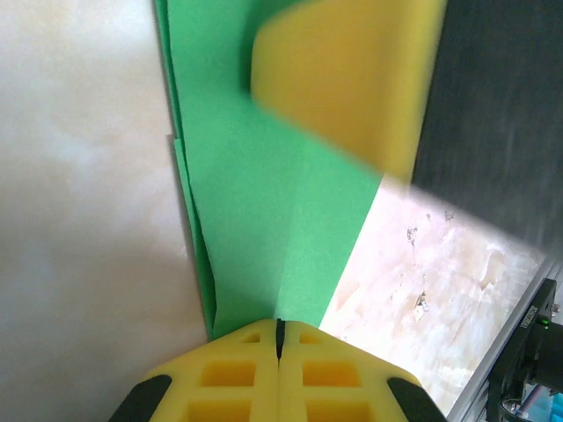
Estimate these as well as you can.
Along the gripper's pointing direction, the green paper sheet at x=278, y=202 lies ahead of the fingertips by 12 mm.
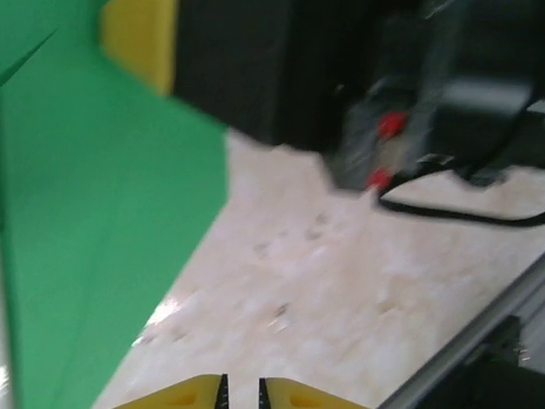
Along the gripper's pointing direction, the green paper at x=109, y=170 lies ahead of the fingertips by 90 mm.
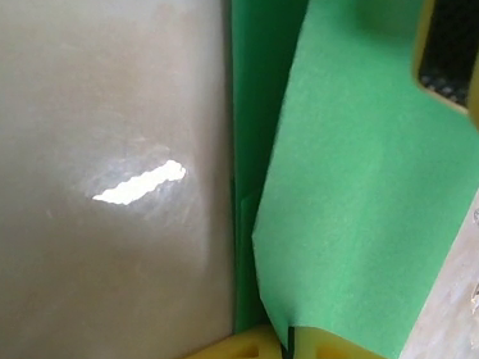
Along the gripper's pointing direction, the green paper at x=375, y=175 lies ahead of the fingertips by 21 mm.
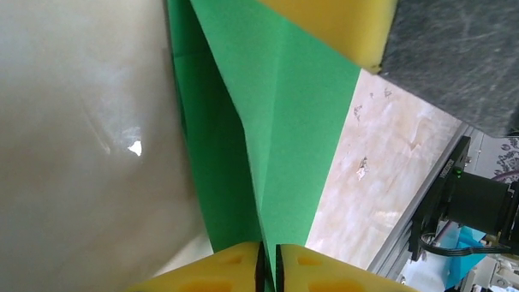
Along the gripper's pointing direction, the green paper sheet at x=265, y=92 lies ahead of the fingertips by 27 mm.
